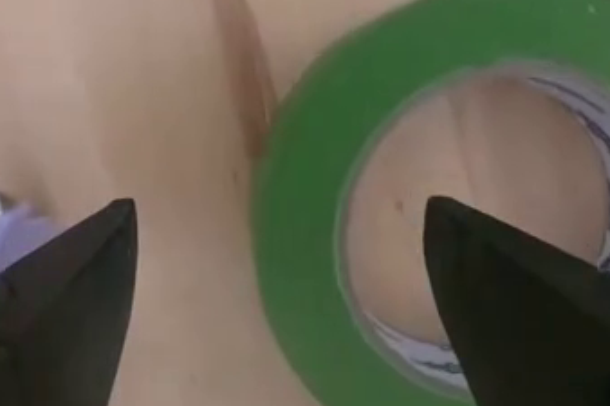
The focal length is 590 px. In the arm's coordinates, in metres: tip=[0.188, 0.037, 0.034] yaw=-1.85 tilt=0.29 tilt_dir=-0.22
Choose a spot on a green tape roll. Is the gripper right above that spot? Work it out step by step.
Green tape roll: pixel (538, 29)
Going straight down, the gripper lands at: (279, 189)
Error right in the picture ≈ 0.059 m
Error up in the picture ≈ 0.039 m
Picture right, in the arm's axes = (cos(yaw), sin(yaw)) = (cos(-1.85), sin(-1.85)) = (-0.276, -0.961)
Picture up, in the arm's axes = (-sin(yaw), cos(yaw)) = (0.961, -0.276)
Move = error right · picture right + error up · picture up = 0.059 · (-0.276, -0.961) + 0.039 · (0.961, -0.276) = (0.021, -0.067) m
Goal = tip + move = (0.188, 0.037) + (0.021, -0.067) = (0.209, -0.030) m
Distance to move = √(0.021² + (-0.067)²) = 0.070 m
Lined up (within 0.02 m)? 0.070 ≥ 0.02, so no
